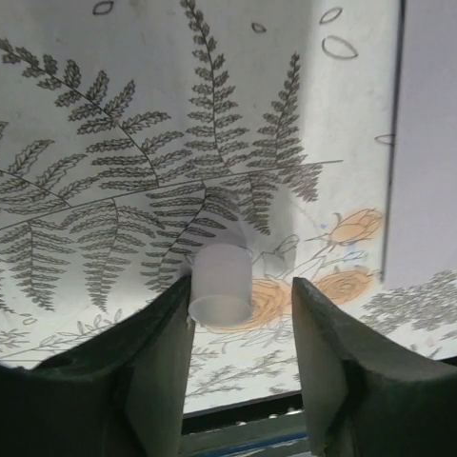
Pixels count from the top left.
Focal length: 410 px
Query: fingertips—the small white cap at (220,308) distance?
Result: 23 mm
